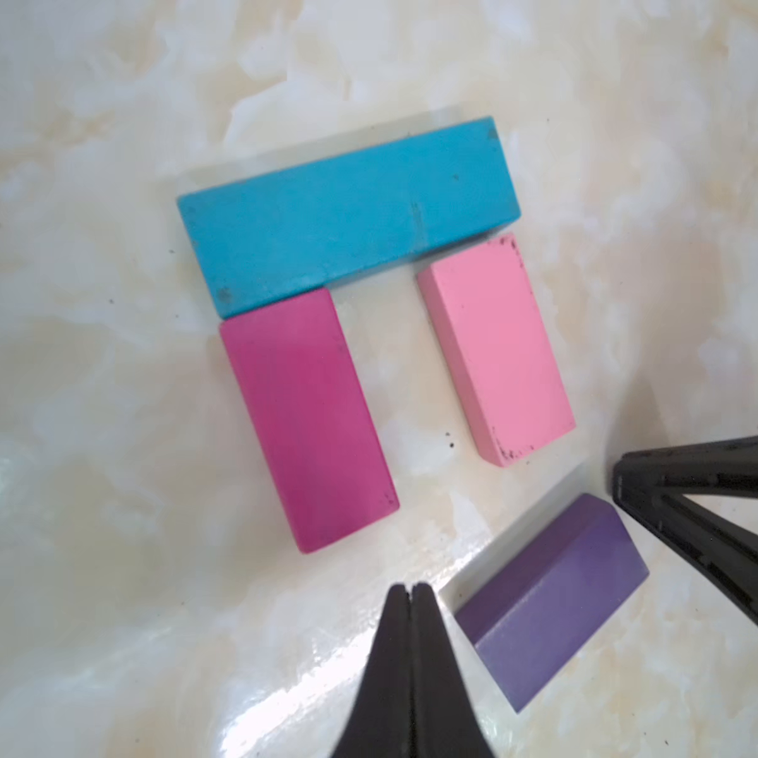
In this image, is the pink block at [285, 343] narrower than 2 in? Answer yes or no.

yes

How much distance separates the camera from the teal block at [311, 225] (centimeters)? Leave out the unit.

11.0

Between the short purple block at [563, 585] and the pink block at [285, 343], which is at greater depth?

short purple block

